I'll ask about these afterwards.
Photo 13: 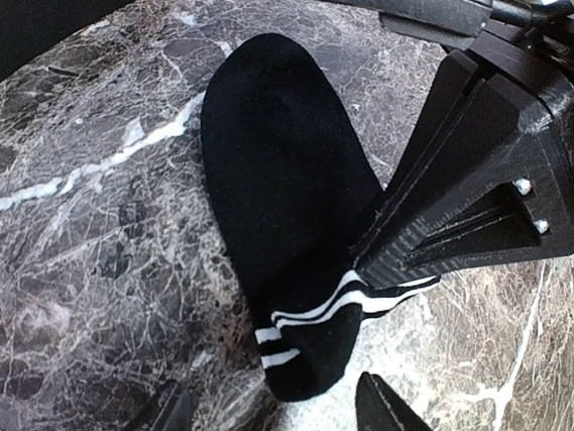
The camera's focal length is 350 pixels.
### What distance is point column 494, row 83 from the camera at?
7.1 centimetres

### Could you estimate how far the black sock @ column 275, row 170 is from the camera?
13.7 centimetres

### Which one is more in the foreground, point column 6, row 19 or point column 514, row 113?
point column 514, row 113

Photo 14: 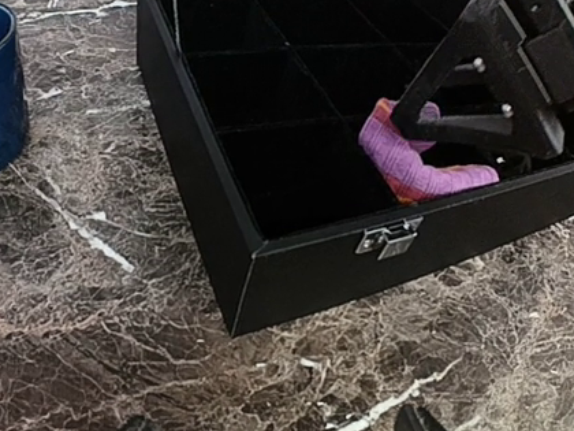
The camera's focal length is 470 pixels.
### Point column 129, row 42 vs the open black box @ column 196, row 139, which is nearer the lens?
the open black box @ column 196, row 139

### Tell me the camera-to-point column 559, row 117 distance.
15.7 centimetres

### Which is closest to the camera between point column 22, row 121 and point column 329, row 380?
point column 329, row 380

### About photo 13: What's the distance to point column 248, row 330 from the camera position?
11.8 centimetres

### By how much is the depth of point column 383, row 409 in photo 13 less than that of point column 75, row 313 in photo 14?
14.3 centimetres

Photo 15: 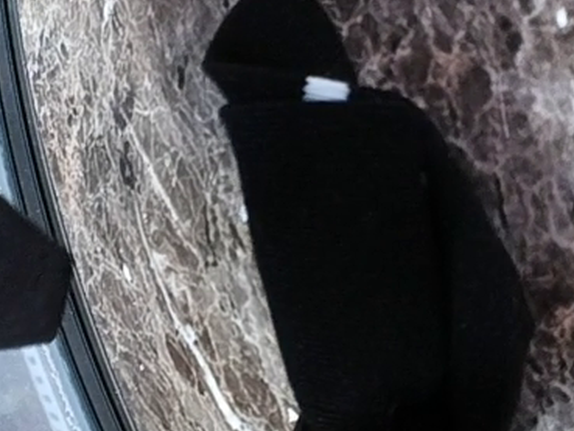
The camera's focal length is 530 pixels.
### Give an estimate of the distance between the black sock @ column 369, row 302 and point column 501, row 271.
2.0 centimetres

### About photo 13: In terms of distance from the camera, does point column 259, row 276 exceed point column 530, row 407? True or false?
false

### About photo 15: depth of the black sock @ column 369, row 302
7.5 centimetres

